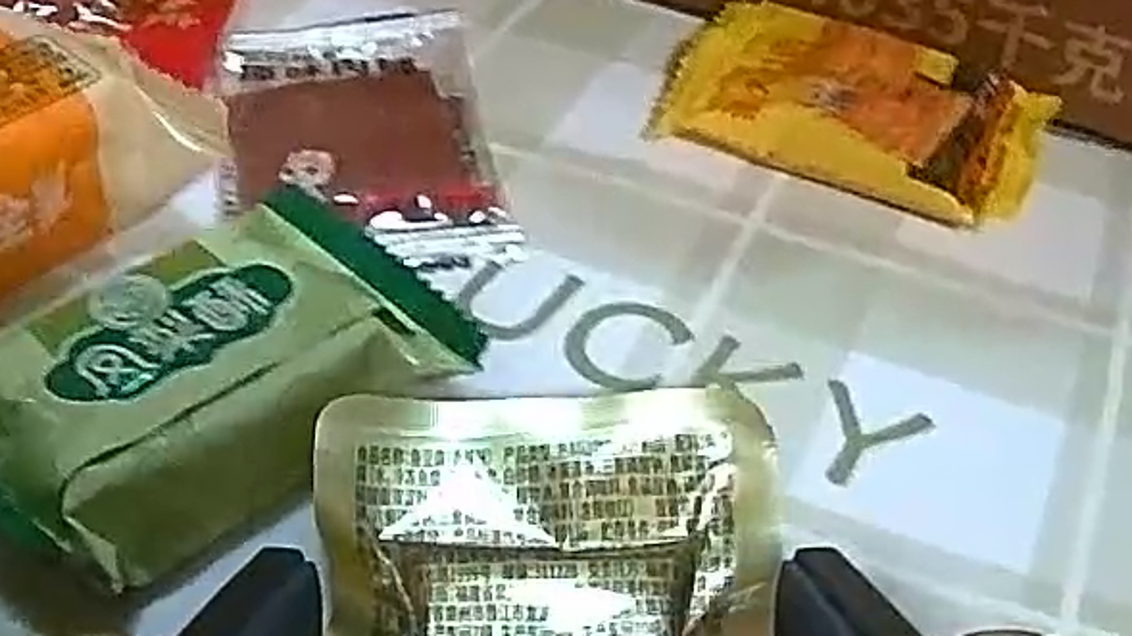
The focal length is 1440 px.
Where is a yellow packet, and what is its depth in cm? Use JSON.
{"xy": [856, 108], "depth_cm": 24.4}
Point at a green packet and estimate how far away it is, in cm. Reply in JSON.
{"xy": [141, 419], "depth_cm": 17.3}
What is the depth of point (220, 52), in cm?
26.8
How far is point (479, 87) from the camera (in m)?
0.267
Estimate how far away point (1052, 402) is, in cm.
20.6
